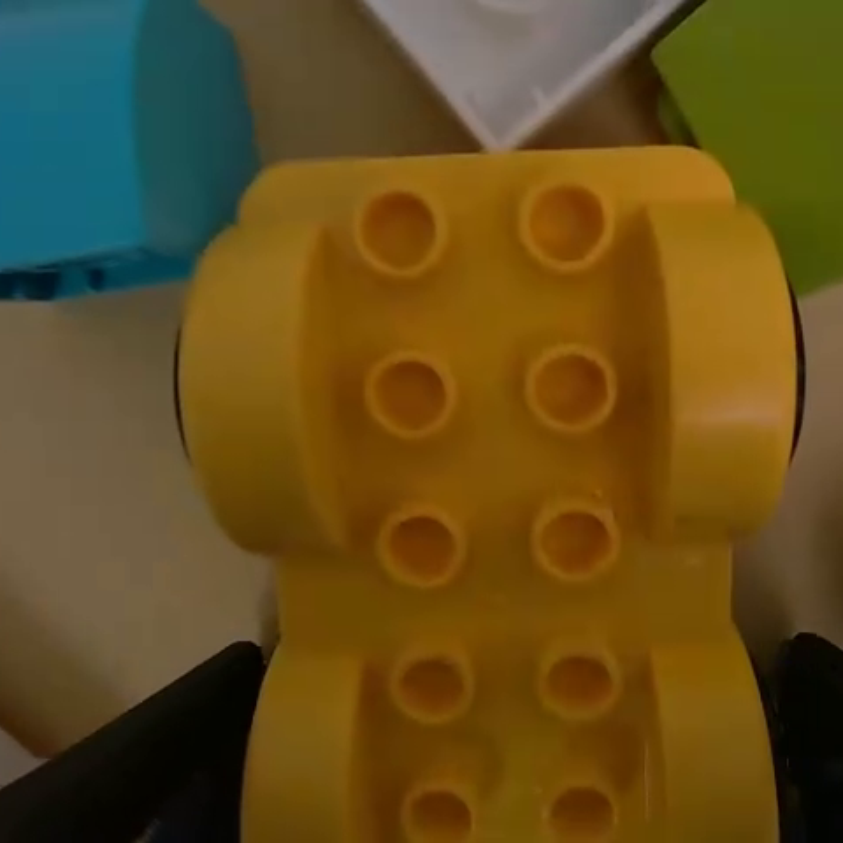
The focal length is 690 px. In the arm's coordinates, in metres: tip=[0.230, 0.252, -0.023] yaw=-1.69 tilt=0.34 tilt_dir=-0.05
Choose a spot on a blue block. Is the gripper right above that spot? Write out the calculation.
Blue block: at (99, 136)
Where the gripper would land: (526, 676)
Offset right in the picture ≈ -0.040 m
Offset up in the picture ≈ 0.066 m
Picture right, in the arm's axes = (cos(yaw), sin(yaw)) = (cos(-1.69), sin(-1.69)) = (-0.119, -0.993)
Picture up, in the arm's axes = (-sin(yaw), cos(yaw)) = (0.993, -0.119)
Move = offset right * picture right + offset up * picture up = -0.040 * (-0.119, -0.993) + 0.066 * (0.993, -0.119) = (0.070, 0.032) m
New position = tip + move = (0.230, 0.252) + (0.070, 0.032) = (0.300, 0.284) m
Distance to move = sqrt(0.070^2 + 0.032^2) = 0.077 m
Lined up (within 0.02 m)? 0.077 >= 0.02, so no
